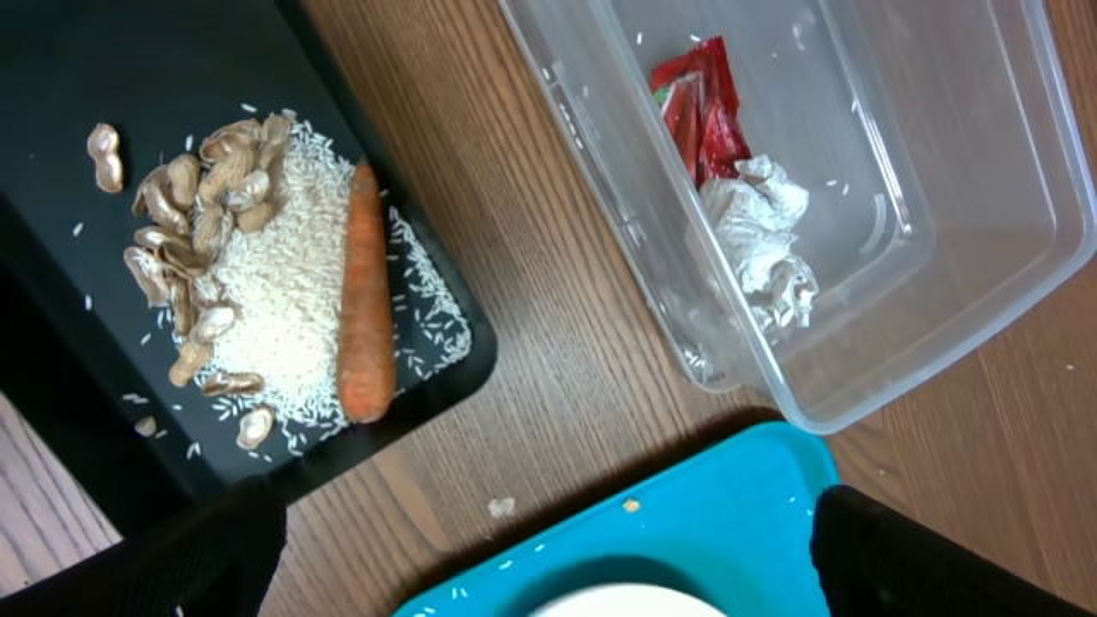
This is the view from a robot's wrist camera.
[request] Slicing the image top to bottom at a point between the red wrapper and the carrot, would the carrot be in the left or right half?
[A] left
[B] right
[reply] A
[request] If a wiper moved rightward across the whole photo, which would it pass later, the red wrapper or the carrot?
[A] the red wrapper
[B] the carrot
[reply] A
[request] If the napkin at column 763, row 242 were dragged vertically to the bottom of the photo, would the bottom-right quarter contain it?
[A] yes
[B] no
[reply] A
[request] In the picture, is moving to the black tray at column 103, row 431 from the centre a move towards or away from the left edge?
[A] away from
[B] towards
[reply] B
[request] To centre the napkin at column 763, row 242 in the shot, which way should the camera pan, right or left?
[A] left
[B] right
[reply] B
